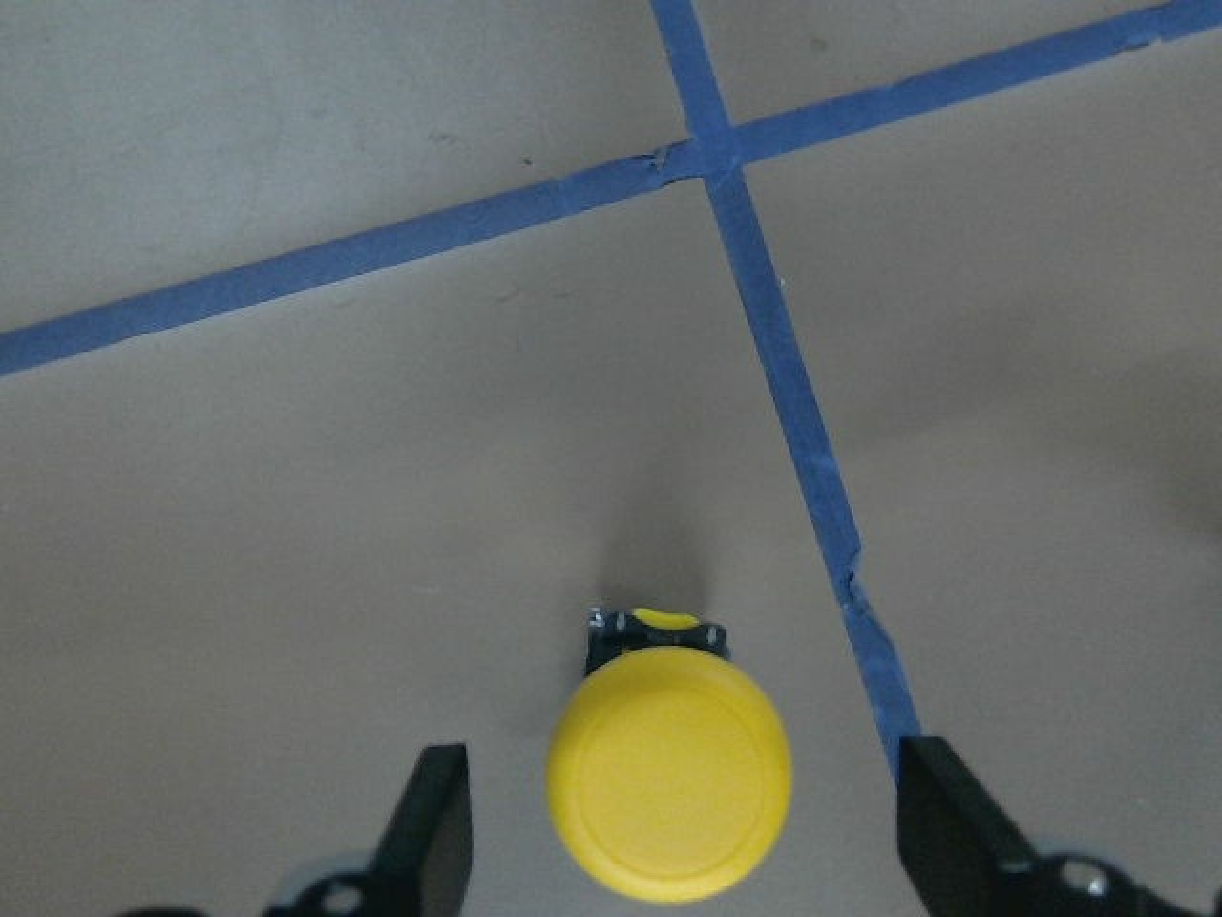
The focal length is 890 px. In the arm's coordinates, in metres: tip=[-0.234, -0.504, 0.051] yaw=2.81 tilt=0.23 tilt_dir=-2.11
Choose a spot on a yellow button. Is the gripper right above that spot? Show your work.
Yellow button: at (669, 765)
Going straight down, the gripper lands at: (679, 776)
Gap right in the picture ≈ -0.002 m
Gap up in the picture ≈ 0.003 m
Picture right, in the arm's axes = (cos(yaw), sin(yaw)) = (cos(2.81), sin(2.81)) = (-0.946, 0.326)
Picture up, in the arm's axes = (-sin(yaw), cos(yaw)) = (-0.326, -0.946)
Move = gap right × picture right + gap up × picture up = -0.002 × (-0.946, 0.326) + 0.003 × (-0.326, -0.946) = (0.001, -0.003) m
New position = tip + move = (-0.234, -0.504) + (0.001, -0.003) = (-0.233, -0.507) m
Length of the move = √(0.001² + (-0.003)²) = 0.003 m
Lined up (within 0.02 m)? 0.003 < 0.02, so yes
